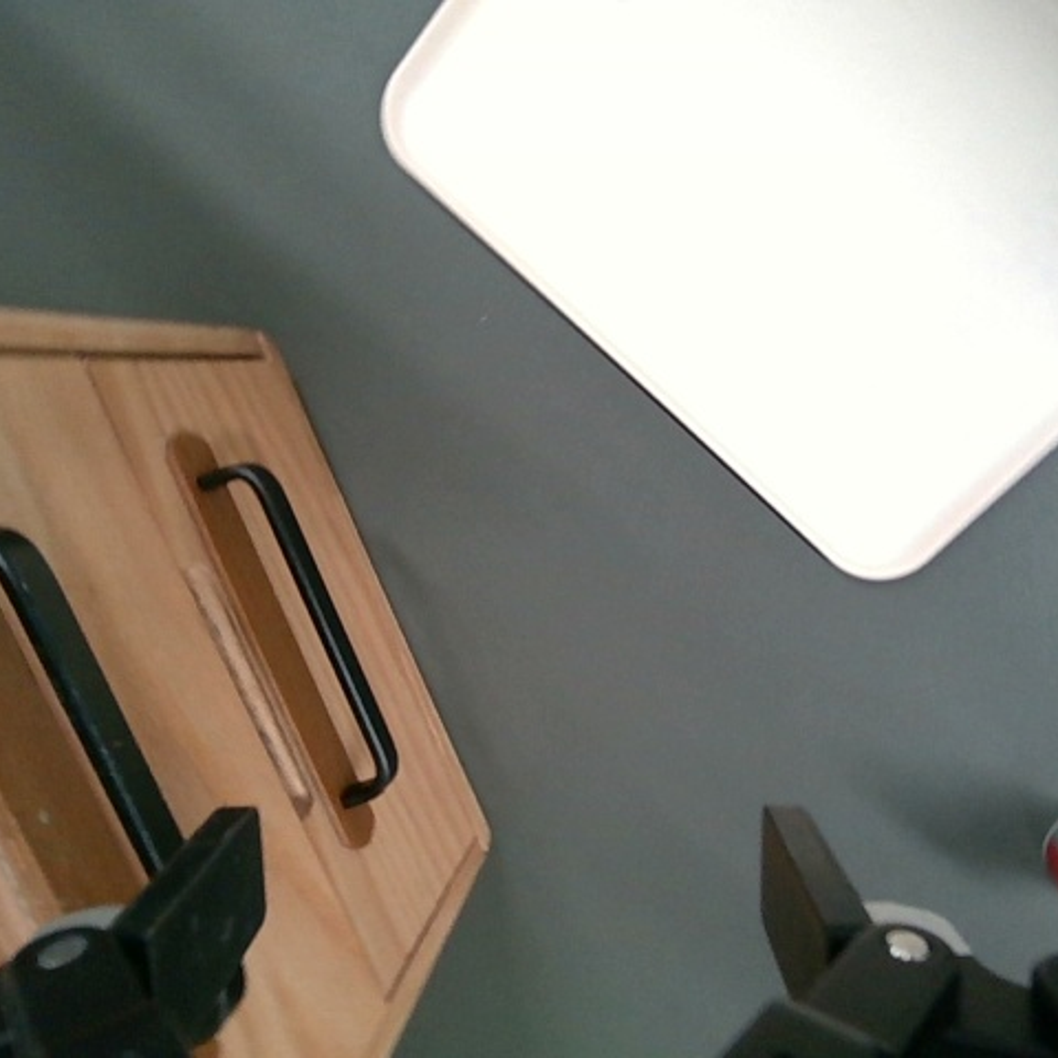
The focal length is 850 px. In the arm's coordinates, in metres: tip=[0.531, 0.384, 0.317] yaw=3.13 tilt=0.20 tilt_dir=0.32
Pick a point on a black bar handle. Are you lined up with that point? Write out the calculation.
Black bar handle: at (20, 567)
Spot straight below the gripper: (654, 508)
Offset right in the picture ≈ -0.157 m
Offset up in the picture ≈ 0.028 m, ignoring height (the point only appears below the landing spot because of the viewpoint)
Picture right, in the arm's axes = (cos(yaw), sin(yaw)) = (cos(3.13), sin(3.13)) = (-1.000, 0.012)
Picture up, in the arm's axes = (-sin(yaw), cos(yaw)) = (-0.012, -1.000)
Move = offset right × picture right + offset up × picture up = -0.157 × (-1.000, 0.012) + 0.028 × (-0.012, -1.000) = (0.157, -0.030) m
Goal = tip + move = (0.531, 0.384) + (0.157, -0.030) = (0.688, 0.354) m
Length of the move = √(0.157² + (-0.030)²) = 0.160 m
Lined up (within 0.02 m)? 0.160 ≥ 0.02, so no
